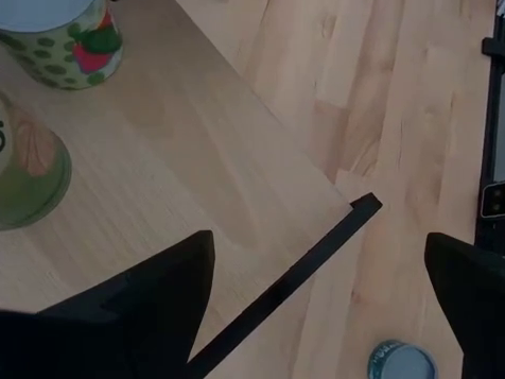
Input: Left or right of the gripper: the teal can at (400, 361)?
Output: Right, judging by the image.
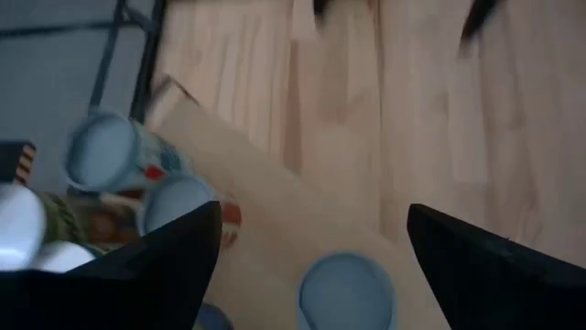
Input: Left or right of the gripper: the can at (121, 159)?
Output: Left, judging by the image.
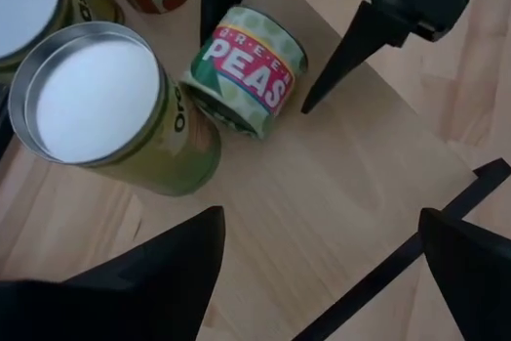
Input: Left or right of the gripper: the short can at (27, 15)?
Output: Left, judging by the image.
